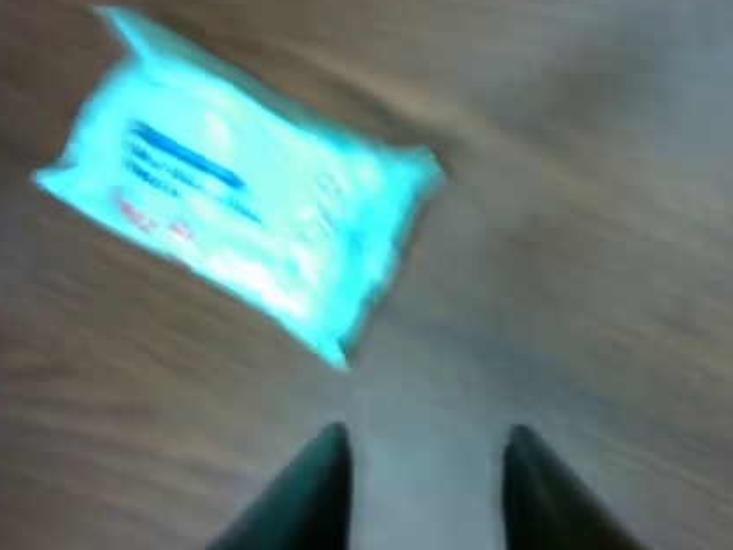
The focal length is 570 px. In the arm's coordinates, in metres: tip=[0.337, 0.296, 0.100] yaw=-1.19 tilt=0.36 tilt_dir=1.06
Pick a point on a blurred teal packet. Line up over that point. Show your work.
Blurred teal packet: at (242, 177)
Going straight down, the gripper lands at: (497, 302)
Gap right in the picture ≈ -0.082 m
Gap up in the picture ≈ 0.043 m
Picture right, in the arm's axes = (cos(yaw), sin(yaw)) = (cos(-1.19), sin(-1.19)) = (0.372, -0.928)
Picture up, in the arm's axes = (-sin(yaw), cos(yaw)) = (0.928, 0.372)
Move = gap right × picture right + gap up × picture up = -0.082 × (0.372, -0.928) + 0.043 × (0.928, 0.372) = (0.009, 0.092) m
New position = tip + move = (0.337, 0.296) + (0.009, 0.092) = (0.346, 0.388) m
Distance to move = √(0.009² + 0.092²) = 0.092 m
Lined up before moving (within 0.02 m)? 0.092 ≥ 0.02, so no
